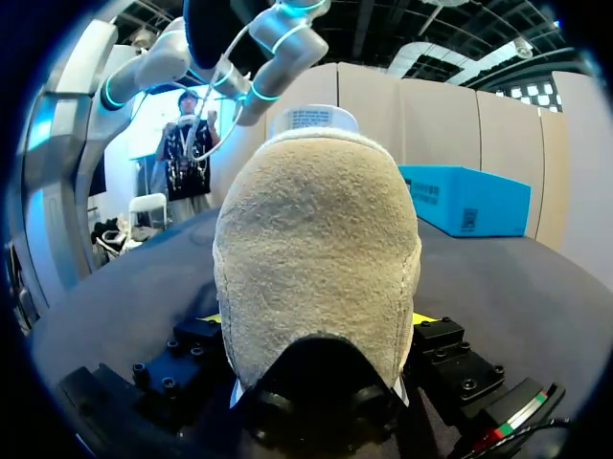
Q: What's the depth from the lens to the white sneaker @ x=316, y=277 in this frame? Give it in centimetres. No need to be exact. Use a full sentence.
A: From the lens, the white sneaker @ x=316, y=277 is about 6 cm away.
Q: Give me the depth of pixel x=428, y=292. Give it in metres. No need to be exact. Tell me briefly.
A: Pixel x=428, y=292 is at a depth of 0.18 m.
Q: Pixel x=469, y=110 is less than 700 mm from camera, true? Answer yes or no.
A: no
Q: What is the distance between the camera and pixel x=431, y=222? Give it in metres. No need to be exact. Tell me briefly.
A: Pixel x=431, y=222 appears at a camera distance of 0.43 m.
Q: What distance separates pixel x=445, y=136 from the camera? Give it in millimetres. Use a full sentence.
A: Seen from the camera, pixel x=445, y=136 lies at a depth of 1452 mm.
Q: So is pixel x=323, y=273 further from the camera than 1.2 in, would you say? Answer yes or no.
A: yes
